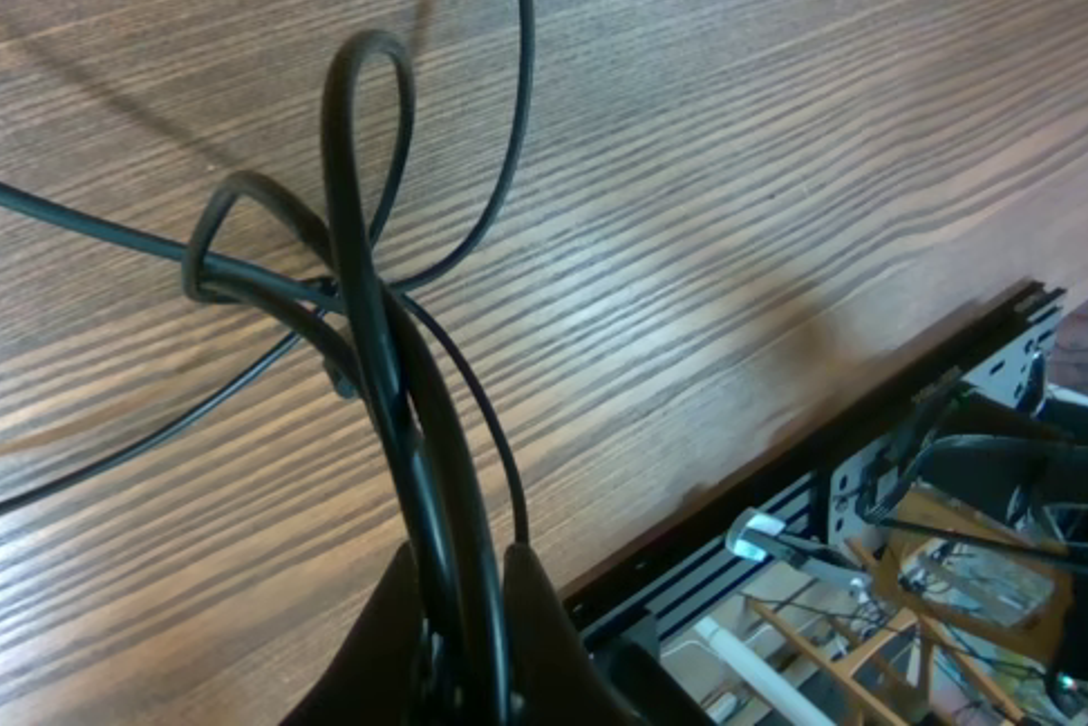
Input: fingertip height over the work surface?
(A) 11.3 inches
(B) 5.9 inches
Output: (B)
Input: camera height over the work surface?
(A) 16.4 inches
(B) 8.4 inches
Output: (B)
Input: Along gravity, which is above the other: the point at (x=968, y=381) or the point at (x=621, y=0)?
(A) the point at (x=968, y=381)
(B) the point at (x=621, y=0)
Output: (A)
